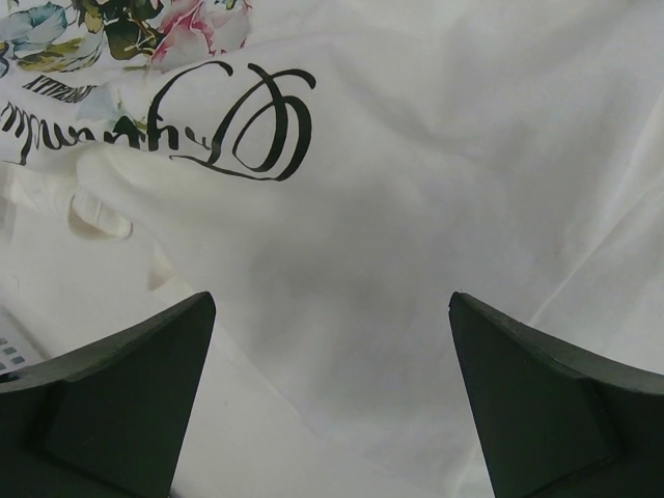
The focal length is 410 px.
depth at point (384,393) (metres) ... 0.197
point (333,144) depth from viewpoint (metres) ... 0.173
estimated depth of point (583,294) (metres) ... 0.153
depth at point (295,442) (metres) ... 0.237
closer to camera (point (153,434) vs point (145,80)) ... point (153,434)
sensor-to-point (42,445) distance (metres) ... 0.064
